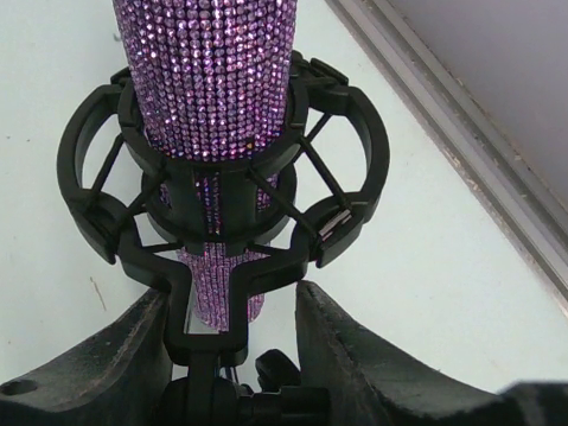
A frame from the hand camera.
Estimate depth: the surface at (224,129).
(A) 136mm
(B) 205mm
(A) 136mm
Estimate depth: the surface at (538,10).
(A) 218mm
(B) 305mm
(B) 305mm
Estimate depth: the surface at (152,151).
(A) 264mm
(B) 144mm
(B) 144mm
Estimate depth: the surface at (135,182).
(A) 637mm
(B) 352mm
(B) 352mm
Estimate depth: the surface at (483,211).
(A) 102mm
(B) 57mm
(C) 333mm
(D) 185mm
(C) 333mm
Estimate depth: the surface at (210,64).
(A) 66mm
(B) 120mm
(B) 120mm
